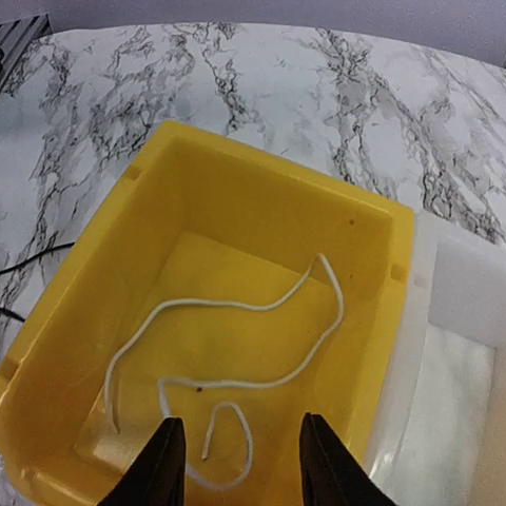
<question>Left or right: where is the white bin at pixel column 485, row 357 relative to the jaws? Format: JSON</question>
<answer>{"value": "right"}</answer>
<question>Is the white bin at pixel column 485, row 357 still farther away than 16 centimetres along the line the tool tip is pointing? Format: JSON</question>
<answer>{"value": false}</answer>
